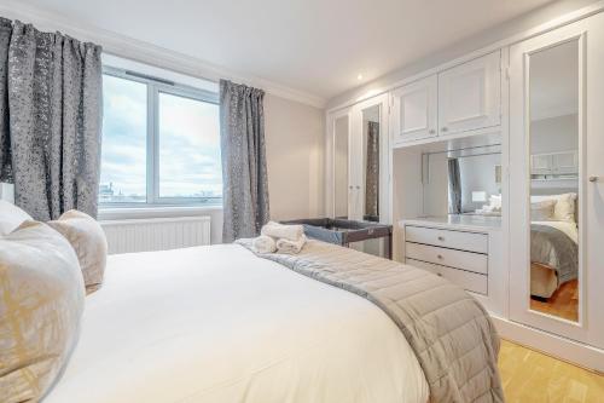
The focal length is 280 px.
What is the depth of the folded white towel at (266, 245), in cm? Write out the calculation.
Edge pixels: (252, 244), (276, 244)
True span ≈ 15.5 cm
Span in pixels = 276 - 252 = 24 px
Depth = focal length · true span / span in pixels = 280 · 15.5 / 24 = 180.8 cm
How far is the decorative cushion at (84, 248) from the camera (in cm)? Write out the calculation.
Edge pixels: (62, 213), (101, 284)
True span ≈ 34.4 cm
Span in pixels = √((101 - 62)² + (284 - 213)²) = 81 px
Depth = focal length · true span / span in pixels = 280 · 34.4 / 81 = 118.9 cm
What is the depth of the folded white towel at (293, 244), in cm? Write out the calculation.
Edge pixels: (276, 247), (306, 241)
True span ≈ 19.5 cm
Span in pixels = √((306 - 276)² + (247 - 241)²) = 31 px
Depth = focal length · true span / span in pixels = 280 · 19.5 / 31 = 176.1 cm
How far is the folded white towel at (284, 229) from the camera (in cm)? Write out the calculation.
Edge pixels: (261, 228), (303, 234)
True span ≈ 29.1 cm
Span in pixels = √((303 - 261)² + (234 - 228)²) = 42 px
Depth = focal length · true span / span in pixels = 280 · 29.1 / 42 = 194.0 cm
